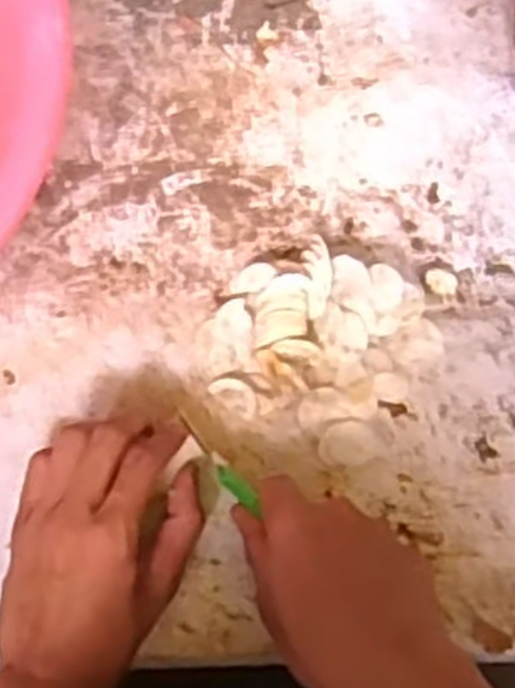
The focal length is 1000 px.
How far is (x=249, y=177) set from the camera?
24.19 inches

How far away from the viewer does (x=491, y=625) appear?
545 millimetres

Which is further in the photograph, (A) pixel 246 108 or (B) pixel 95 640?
(A) pixel 246 108

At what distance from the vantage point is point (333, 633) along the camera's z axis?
439 mm

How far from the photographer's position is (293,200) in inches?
24.07

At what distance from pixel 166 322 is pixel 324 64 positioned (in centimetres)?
20.7

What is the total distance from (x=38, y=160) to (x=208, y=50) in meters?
0.198

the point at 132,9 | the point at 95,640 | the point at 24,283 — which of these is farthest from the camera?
the point at 132,9

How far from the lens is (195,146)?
0.616 m

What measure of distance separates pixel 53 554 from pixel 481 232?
1.041 ft

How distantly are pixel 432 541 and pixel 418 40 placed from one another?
323 mm

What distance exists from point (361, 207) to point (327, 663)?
0.928 ft

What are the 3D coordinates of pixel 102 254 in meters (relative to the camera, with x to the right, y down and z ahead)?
(-0.092, -0.054, 0.590)

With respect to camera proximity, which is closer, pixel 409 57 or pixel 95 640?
pixel 95 640

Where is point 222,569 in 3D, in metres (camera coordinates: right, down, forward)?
(-0.018, 0.117, 0.538)

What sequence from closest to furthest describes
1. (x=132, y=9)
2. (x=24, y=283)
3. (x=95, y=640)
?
1. (x=95, y=640)
2. (x=24, y=283)
3. (x=132, y=9)

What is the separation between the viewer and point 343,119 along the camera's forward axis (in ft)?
2.071

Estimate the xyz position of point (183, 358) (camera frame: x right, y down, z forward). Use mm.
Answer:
(-42, 8, 568)

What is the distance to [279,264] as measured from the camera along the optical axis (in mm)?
579

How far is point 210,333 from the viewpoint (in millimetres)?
572

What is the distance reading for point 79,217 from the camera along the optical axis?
596 mm

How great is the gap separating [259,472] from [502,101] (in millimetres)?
291
